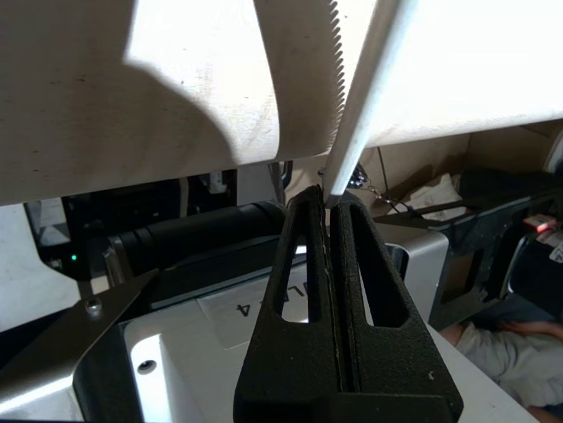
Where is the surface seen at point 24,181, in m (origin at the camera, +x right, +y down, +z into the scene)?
(-0.053, -0.006, 0.085)

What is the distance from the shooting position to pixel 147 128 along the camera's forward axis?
8.7 cm

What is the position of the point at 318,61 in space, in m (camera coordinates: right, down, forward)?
(0.009, -0.037, 0.100)

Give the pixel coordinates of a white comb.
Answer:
[355,90]

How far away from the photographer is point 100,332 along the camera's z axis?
0.24 m

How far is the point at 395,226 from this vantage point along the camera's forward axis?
36.5 centimetres

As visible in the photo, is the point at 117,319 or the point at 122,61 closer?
the point at 122,61

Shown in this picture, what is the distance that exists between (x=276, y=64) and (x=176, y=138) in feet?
0.10

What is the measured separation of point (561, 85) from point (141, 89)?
0.570 feet

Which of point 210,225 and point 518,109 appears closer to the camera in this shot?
point 518,109

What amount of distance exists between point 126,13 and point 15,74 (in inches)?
0.86

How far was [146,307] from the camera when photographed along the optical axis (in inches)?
10.39

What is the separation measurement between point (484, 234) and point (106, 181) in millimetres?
396

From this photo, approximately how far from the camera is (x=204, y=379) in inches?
8.65

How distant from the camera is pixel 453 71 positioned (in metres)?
0.13

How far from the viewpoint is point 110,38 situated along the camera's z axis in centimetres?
7.5

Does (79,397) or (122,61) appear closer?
(122,61)

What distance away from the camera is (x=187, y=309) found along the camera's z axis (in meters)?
0.26
